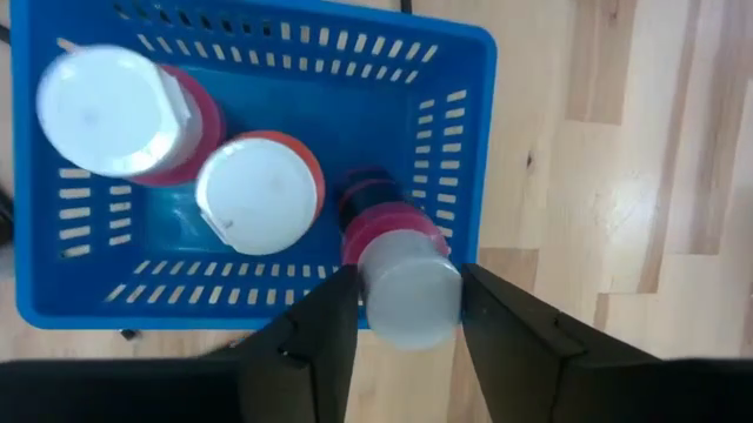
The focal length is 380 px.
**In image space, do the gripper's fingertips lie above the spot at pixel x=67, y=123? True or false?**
False.

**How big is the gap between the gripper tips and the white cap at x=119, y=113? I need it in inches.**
The fingertips are 3.2 inches from the white cap at x=119, y=113.

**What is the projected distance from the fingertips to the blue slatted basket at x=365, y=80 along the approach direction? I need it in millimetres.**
Around 94 millimetres to go.

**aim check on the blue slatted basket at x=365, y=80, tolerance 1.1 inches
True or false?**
False

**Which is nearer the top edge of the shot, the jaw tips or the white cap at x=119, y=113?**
The white cap at x=119, y=113 is nearer the top of the shot than the jaw tips.

